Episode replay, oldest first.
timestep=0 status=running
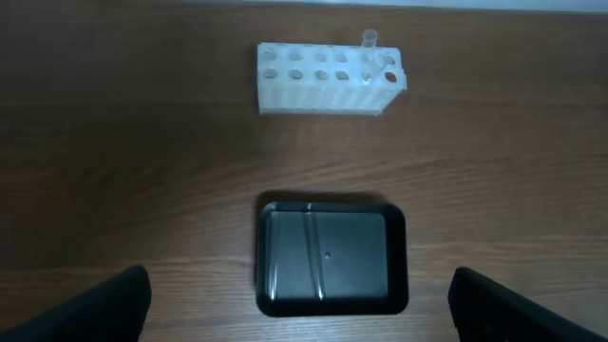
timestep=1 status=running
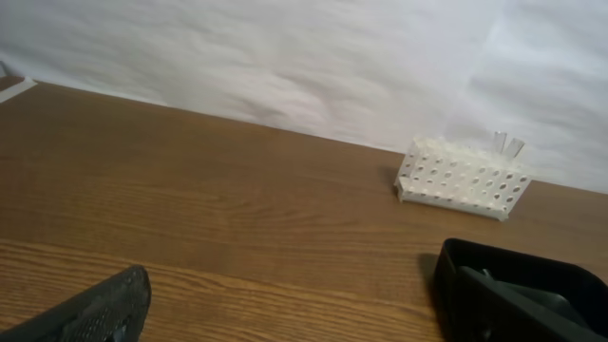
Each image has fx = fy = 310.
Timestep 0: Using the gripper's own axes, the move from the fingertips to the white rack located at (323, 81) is 11 mm to the right, 6 mm up and 308 mm forward.
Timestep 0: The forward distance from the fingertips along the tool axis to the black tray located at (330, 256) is 246 mm.
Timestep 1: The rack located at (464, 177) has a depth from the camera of 461 mm.
